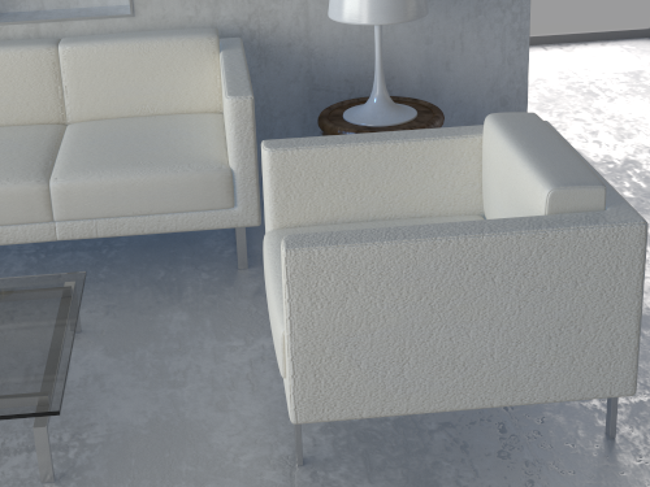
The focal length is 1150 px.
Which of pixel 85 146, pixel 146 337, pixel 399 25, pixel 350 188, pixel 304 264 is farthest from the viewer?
pixel 399 25

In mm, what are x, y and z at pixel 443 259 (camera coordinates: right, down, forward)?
(256, 33, 2503)

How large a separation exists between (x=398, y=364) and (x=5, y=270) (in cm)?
176

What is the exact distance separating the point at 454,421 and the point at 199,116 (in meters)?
1.67

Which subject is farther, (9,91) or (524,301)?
(9,91)

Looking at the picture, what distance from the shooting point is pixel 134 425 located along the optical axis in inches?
116

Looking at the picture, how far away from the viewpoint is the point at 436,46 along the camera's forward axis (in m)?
4.40

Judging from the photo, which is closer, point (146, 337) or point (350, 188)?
point (350, 188)

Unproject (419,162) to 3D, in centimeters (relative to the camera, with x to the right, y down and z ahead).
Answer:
(25, -22, 312)

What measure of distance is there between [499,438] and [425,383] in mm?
332

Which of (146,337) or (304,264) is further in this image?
(146,337)

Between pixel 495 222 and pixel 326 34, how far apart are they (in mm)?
1970

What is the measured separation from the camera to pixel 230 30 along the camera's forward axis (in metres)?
4.28

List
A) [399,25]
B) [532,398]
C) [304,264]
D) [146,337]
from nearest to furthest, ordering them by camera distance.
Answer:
[304,264], [532,398], [146,337], [399,25]

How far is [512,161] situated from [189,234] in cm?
159

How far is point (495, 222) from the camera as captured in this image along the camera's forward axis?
254cm

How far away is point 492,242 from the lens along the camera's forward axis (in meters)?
2.50

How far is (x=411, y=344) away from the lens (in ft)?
8.46

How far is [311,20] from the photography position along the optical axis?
4.30 meters

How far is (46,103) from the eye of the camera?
407cm

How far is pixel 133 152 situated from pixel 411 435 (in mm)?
1428

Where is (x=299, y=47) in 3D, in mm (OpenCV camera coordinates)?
(-96, -743, 4338)

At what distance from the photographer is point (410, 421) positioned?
2.92 metres
